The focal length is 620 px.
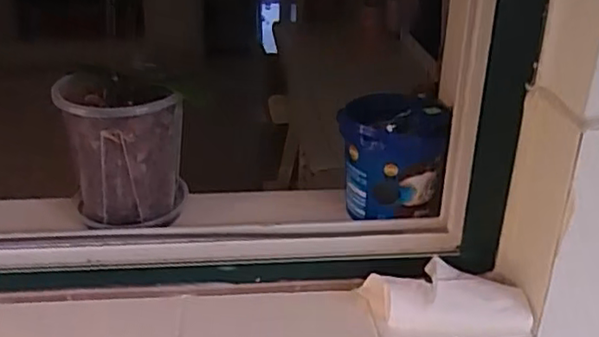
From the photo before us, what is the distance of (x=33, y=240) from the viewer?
2.268 feet

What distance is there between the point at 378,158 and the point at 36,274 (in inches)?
15.87

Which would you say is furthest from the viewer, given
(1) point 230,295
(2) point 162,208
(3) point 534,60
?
(2) point 162,208

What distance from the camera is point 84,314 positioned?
2.109 ft

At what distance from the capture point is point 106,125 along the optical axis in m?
0.665

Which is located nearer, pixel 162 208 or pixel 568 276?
pixel 568 276

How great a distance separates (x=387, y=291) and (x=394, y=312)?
2.2 centimetres

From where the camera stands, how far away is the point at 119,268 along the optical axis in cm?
67.7

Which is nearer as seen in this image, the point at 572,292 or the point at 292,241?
the point at 572,292

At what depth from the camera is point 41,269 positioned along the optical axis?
67.5 centimetres

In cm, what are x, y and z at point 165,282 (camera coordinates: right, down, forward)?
(-14.6, 12.4, 67.2)

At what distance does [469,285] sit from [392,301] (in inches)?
3.27

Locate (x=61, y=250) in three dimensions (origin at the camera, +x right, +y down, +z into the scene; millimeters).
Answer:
(-267, 92, 686)

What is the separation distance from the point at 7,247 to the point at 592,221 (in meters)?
0.608

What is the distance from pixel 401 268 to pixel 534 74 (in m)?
0.242

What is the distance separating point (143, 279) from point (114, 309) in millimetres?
44

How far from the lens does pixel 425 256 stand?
0.697 meters

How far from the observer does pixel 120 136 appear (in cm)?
67.3

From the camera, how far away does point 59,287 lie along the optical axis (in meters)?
0.663

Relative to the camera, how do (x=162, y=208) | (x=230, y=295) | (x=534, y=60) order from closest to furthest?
1. (x=534, y=60)
2. (x=230, y=295)
3. (x=162, y=208)

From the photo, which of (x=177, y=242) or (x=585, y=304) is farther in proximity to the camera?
(x=177, y=242)

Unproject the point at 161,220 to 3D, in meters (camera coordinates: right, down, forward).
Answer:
(-0.168, 0.063, 0.746)

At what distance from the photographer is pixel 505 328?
0.636m
